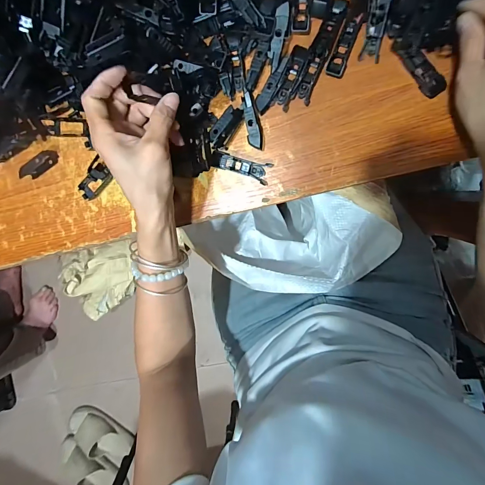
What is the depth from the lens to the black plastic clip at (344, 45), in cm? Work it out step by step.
Edge pixels: (357, 14), (331, 77)
Physical size parallel to the image plane: about 7.2 cm
Size in pixels = sqrt((357 - 331)^2 + (77 - 14)^2) = 68 px
Focal length: about 300 px
Depth = focal length * physical size / size in pixels = 300 * 7.2 / 68 = 31.8 cm
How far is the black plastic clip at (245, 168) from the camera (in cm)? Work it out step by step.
Edge pixels: (211, 159), (266, 174)
Physical size parallel to the image plane: about 6.5 cm
Size in pixels = sqrt((266 - 211)^2 + (174 - 159)^2) = 57 px
Depth = focal length * physical size / size in pixels = 300 * 6.5 / 57 = 34.2 cm
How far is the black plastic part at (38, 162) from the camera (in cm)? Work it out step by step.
Edge pixels: (19, 178), (57, 151)
Physical size parallel to the image plane: about 5.8 cm
Size in pixels = sqrt((57 - 19)^2 + (178 - 151)^2) = 47 px
Depth = focal length * physical size / size in pixels = 300 * 5.8 / 47 = 37.0 cm
